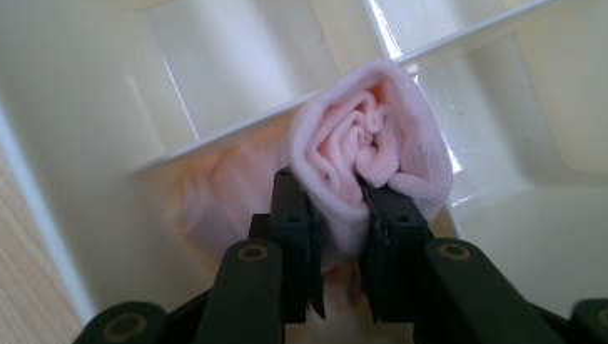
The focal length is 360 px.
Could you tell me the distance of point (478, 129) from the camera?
0.428ft

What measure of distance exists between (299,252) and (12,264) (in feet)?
0.39

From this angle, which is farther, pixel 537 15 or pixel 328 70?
pixel 328 70

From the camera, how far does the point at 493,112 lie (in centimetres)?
13.0

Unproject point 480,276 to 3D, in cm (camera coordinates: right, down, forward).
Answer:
(3.0, 1.8, 6.1)

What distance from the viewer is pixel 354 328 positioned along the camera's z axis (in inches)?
5.12

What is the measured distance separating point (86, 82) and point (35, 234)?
0.267ft

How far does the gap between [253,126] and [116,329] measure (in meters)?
0.05

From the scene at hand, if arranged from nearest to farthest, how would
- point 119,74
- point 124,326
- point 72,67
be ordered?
point 124,326
point 72,67
point 119,74

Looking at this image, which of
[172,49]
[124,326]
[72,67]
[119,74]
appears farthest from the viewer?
[172,49]

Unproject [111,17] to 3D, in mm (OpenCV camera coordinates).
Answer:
(-58, -47, 108)

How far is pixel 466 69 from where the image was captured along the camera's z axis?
5.08 inches

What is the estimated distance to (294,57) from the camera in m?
0.13

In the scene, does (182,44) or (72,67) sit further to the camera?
(182,44)

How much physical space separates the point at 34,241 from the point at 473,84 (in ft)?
0.55

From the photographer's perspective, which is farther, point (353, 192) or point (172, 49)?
point (172, 49)

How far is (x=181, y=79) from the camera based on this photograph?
0.413ft

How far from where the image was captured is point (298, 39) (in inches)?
4.99

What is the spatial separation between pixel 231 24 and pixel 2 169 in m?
0.10

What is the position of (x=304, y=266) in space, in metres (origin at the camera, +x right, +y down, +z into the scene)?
(0.000, 0.019, 0.074)

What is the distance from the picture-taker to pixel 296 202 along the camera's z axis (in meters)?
0.08

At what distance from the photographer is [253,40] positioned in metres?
0.13
